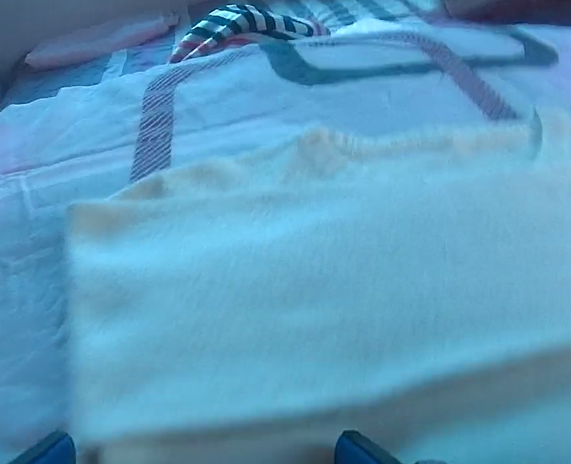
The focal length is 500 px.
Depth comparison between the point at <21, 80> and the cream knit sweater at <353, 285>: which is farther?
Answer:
That would be the point at <21, 80>.
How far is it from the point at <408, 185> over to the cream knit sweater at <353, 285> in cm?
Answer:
7.7 cm
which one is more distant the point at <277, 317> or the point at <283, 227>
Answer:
The point at <283, 227> is further.
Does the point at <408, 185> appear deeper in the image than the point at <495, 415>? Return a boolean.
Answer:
True
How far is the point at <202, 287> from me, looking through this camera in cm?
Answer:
About 20.6 cm from the camera.
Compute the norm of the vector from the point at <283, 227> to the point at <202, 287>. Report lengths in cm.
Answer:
Straight line: 4.9 cm.
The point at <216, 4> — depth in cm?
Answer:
The point at <216, 4> sits about 164.3 cm away.
